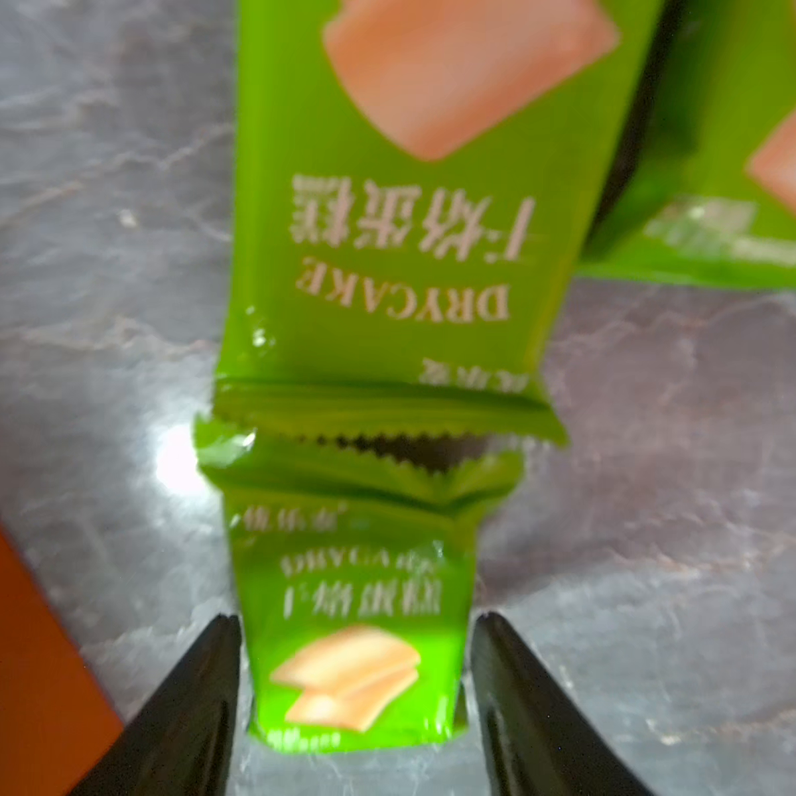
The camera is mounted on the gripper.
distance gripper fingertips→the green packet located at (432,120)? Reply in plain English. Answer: The distance separating the green packet located at (432,120) from the fingertips is 9.1 cm.
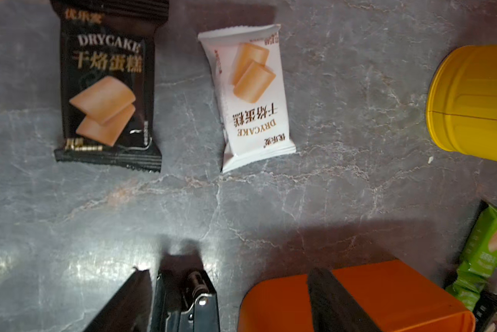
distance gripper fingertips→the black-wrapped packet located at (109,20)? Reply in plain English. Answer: The distance separating the black-wrapped packet located at (109,20) from the fingertips is 12.0 cm.
